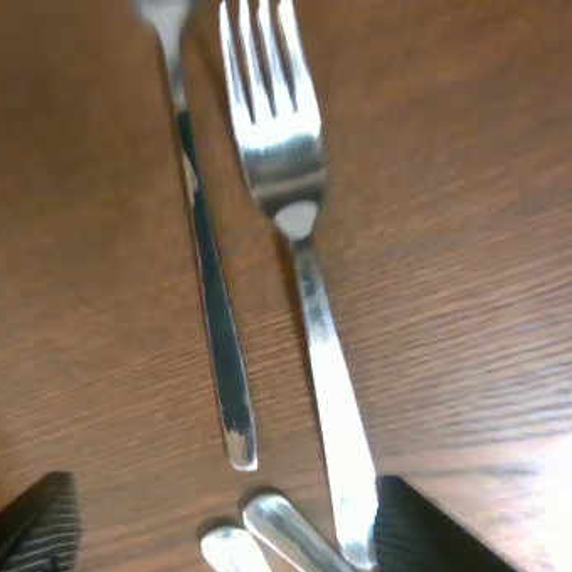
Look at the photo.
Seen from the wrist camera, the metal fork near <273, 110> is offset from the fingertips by 17 millimetres to the right.
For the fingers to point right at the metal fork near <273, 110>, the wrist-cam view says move up.
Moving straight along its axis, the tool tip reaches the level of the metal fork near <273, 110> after 115 millimetres.
